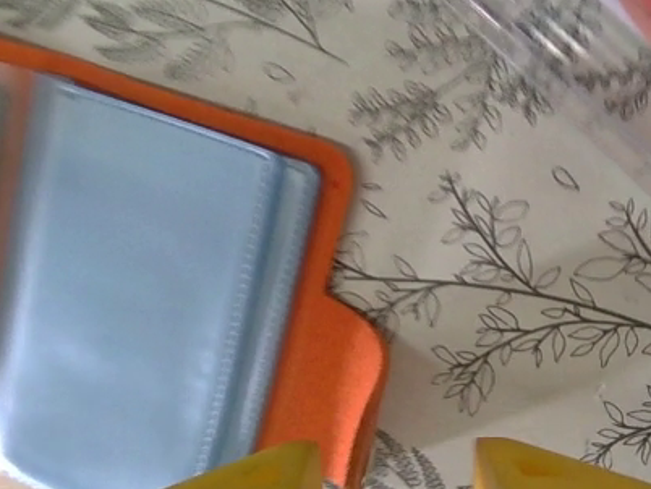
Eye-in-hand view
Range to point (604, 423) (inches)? 4.6 in.
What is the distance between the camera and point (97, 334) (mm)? 149 mm.
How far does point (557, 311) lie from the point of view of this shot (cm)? 11.7 cm.
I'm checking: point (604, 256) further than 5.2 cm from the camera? Yes.
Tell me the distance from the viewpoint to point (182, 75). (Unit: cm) 13.9 cm.
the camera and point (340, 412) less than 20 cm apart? Yes.
